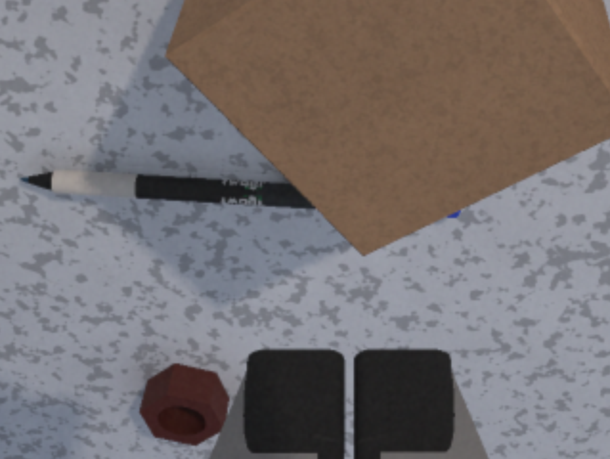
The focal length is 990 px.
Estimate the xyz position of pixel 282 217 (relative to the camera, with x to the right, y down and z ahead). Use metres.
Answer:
(-0.007, -0.004, 0.295)

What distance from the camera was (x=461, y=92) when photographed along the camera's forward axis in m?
0.173

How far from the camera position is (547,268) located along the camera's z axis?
30.0 centimetres

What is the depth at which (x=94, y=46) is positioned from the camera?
0.258m

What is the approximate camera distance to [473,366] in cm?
33.5

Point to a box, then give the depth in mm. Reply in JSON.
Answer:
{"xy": [402, 8], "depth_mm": 162}

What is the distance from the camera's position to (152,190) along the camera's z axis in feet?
0.927

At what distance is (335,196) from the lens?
0.193 m

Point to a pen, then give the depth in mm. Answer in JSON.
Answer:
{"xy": [174, 188], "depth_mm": 282}

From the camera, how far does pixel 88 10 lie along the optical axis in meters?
0.250

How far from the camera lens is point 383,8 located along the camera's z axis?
0.162 metres
